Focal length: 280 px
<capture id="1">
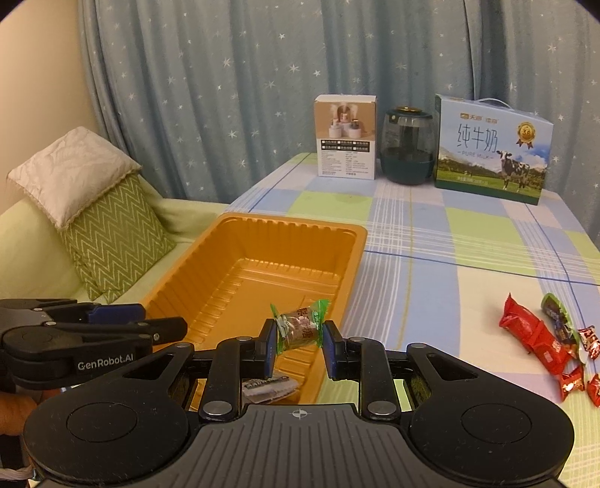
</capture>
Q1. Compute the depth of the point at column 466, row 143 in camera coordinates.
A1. about 47.5 cm

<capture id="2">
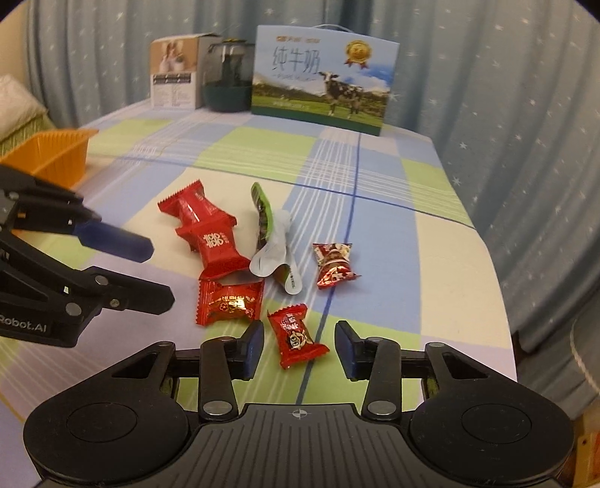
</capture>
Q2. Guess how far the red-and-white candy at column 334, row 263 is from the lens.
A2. about 22.1 cm

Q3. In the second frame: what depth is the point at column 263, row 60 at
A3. about 45.3 cm

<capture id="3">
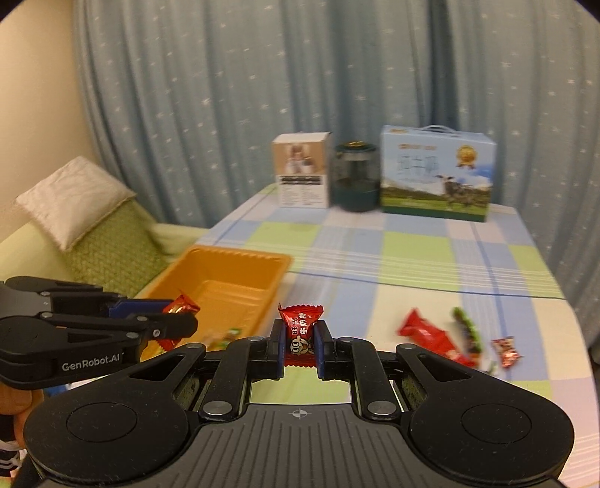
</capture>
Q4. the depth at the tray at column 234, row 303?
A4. about 47.2 cm

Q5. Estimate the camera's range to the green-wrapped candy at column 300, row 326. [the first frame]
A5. about 13.9 cm

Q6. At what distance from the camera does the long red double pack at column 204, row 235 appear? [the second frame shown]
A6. about 21.1 cm

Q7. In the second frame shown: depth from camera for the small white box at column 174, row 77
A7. about 49.8 cm

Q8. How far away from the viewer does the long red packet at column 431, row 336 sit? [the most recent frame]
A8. about 33.6 cm

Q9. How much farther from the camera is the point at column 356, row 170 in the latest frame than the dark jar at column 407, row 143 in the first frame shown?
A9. 11.4 cm

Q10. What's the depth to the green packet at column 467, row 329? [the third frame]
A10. about 33.0 cm

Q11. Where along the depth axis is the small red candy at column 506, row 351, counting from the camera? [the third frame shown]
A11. about 29.8 cm

